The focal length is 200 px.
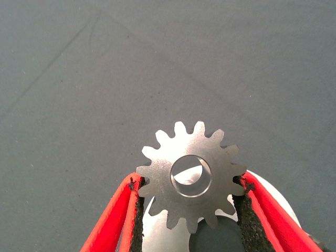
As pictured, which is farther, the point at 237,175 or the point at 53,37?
the point at 53,37

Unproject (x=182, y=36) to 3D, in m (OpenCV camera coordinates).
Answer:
(0.012, -0.095, 0.221)

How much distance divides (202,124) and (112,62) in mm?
177

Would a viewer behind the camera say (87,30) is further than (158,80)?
Yes

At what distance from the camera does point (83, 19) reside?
240mm

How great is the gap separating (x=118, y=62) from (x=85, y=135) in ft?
0.282

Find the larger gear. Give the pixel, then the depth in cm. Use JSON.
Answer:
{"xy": [190, 176], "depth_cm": 18.3}

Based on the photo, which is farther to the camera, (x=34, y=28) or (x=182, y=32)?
(x=34, y=28)

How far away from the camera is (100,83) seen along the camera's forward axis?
0.714ft

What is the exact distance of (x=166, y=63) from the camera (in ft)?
0.709

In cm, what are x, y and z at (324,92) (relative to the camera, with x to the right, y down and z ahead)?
(15.1, -3.1, 19.6)

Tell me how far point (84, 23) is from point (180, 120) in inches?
6.56

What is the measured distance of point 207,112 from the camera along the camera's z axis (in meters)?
0.202

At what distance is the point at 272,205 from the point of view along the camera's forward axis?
0.068m

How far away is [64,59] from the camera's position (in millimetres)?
229

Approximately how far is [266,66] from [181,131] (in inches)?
6.75

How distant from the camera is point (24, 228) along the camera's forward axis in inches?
7.57

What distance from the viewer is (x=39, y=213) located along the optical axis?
0.637ft
